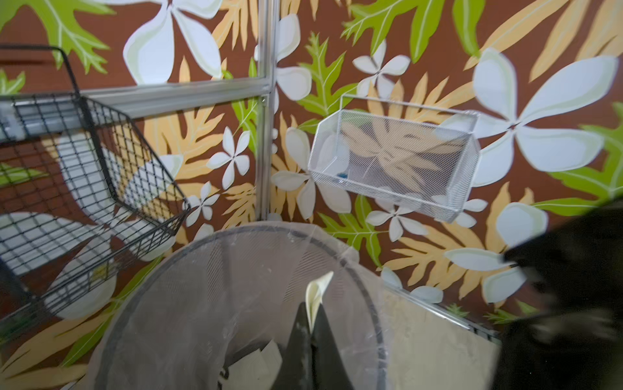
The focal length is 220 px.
real distance the spot at pixel <484, 26> to the spot at pixel <370, 105> (inches): 8
distance camera to the spot at pixel <399, 18> (inches): 15
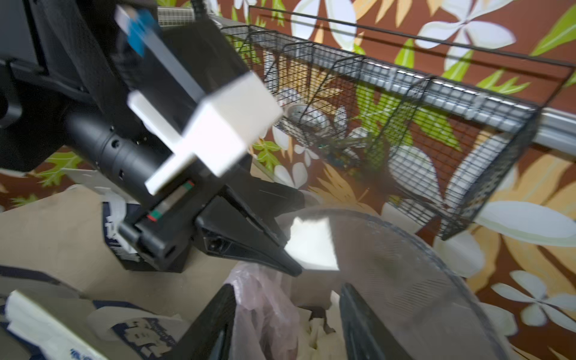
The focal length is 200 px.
real distance the spot at pixel <444, 35> to the spot at pixel <190, 232> (inches): 15
distance camera to the spot at pixel <190, 232> (inches): 5
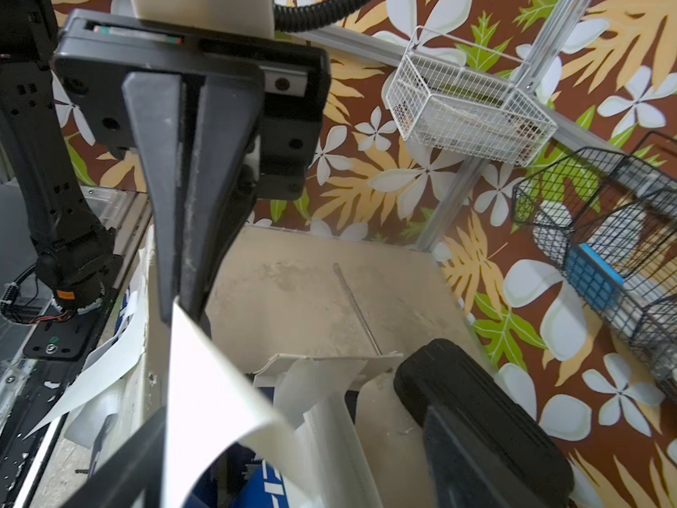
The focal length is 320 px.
real distance the spot at pixel <666, 415> to the spot at pixel <255, 86> (inches): 25
distance camera to the spot at pixel <616, 170> (inches): 20
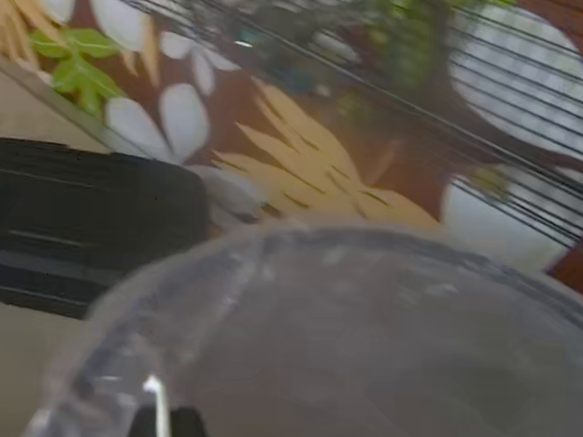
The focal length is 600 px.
real distance the spot at pixel <462, 358> to the spot at pixel <484, 221> (inches): 8
distance camera to the spot at pixel <64, 287> (inches): 19
